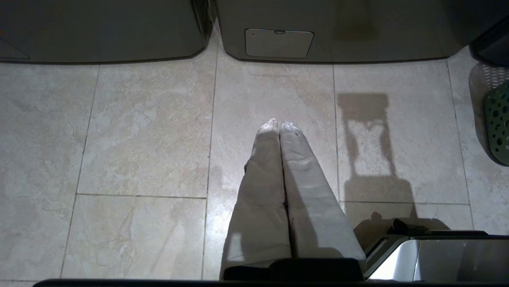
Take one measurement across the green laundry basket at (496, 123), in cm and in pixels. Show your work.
True size ≈ 17.9 cm
Endpoints: (496, 88), (496, 158)
Size in pixels = 158 - 88 = 70 px
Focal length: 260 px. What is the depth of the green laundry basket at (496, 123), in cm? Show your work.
Distance = focal length · true size / size in pixels = 260 · 17.9 / 70 = 66.5 cm
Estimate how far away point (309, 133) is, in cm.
70.4
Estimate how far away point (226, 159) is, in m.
0.687
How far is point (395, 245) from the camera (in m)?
0.401
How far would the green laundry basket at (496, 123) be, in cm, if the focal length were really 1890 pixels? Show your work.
Distance = focal length · true size / size in pixels = 1890 · 17.9 / 70 = 483.3 cm
